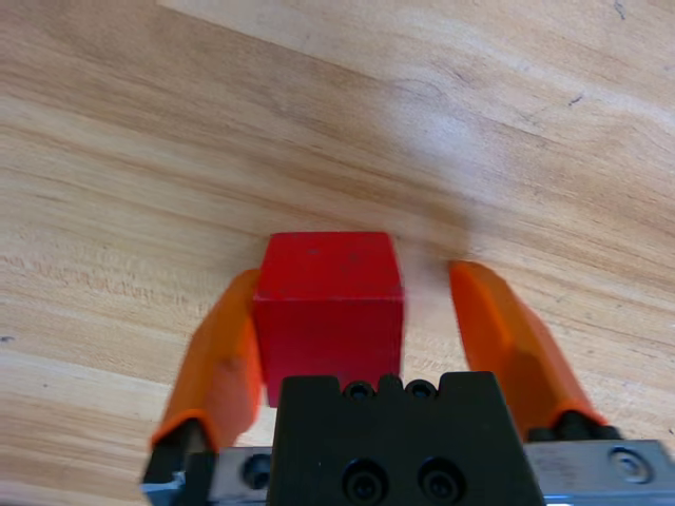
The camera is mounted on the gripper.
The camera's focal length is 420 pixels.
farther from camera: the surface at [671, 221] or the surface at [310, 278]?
The surface at [671, 221], by depth.
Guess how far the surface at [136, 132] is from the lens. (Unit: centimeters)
Looks like 12.4 cm.
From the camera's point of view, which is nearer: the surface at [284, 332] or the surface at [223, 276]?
The surface at [284, 332] is the nearer one.
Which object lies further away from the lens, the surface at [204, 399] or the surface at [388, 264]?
The surface at [388, 264] lies farther out.
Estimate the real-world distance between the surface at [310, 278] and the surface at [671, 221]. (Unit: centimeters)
Best guess: 12.4 cm.
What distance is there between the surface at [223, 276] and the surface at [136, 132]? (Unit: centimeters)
5.5 cm or so.
